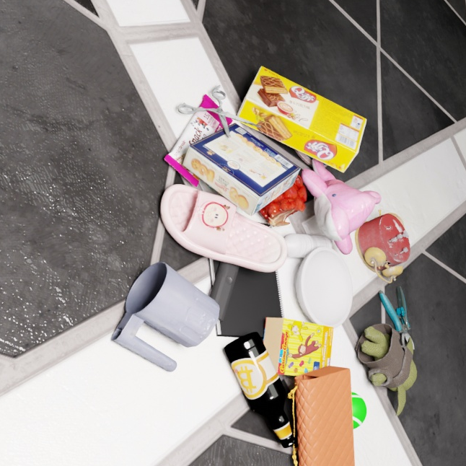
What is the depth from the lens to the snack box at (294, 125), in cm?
125.8
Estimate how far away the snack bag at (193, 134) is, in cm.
112.3
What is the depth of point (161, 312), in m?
0.876
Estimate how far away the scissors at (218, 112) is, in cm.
113.8
